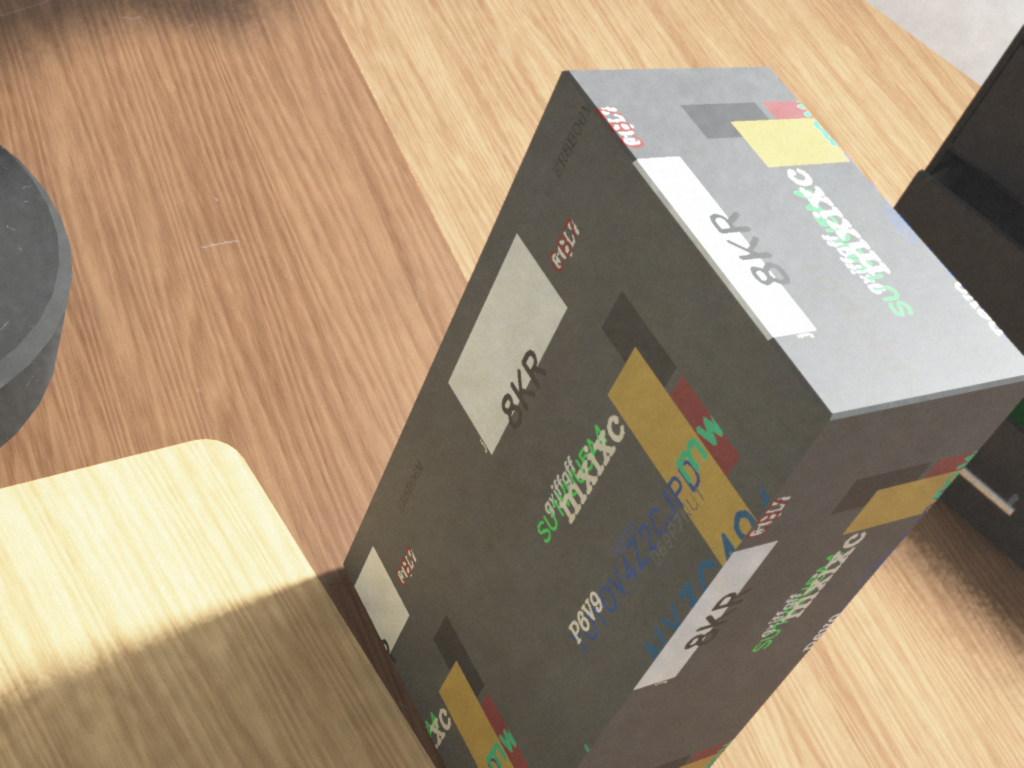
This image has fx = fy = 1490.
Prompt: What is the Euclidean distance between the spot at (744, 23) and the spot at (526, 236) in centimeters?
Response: 244 cm

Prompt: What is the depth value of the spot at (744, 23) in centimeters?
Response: 264 cm

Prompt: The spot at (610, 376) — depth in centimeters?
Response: 30 cm

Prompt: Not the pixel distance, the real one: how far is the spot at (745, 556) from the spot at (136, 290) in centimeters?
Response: 24 cm

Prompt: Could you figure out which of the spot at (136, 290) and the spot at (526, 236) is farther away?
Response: The spot at (136, 290)

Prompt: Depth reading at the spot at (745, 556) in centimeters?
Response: 28 cm

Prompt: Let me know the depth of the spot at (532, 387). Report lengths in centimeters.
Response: 32 cm

